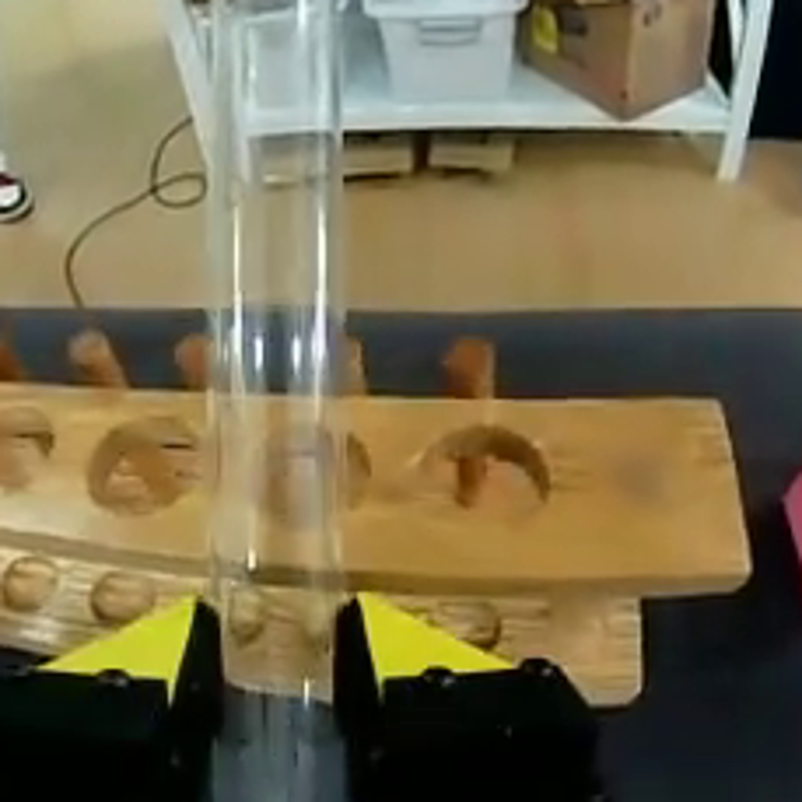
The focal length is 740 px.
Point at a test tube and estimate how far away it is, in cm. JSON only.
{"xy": [278, 450], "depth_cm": 10.1}
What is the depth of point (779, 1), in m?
1.201
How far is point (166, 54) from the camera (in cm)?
217.0
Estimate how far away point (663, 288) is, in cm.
122.3
